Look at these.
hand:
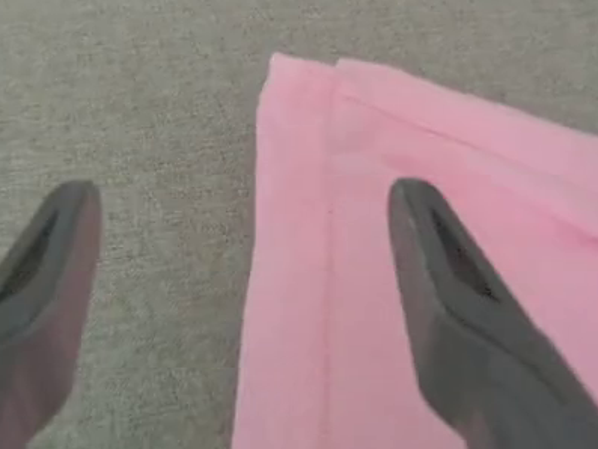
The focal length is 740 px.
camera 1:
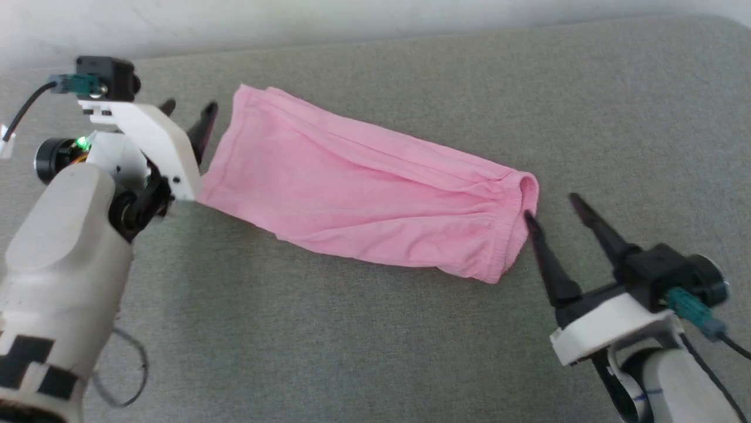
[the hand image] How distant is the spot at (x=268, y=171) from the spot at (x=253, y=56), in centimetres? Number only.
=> 4.5
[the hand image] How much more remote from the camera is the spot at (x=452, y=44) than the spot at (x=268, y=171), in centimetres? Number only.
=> 3.7
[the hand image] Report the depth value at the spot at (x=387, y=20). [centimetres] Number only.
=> 25.6
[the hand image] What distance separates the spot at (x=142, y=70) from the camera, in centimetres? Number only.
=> 23.0
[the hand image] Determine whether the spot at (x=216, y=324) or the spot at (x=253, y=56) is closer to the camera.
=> spot at (x=216, y=324)
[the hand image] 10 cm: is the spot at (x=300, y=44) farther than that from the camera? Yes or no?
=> Yes.
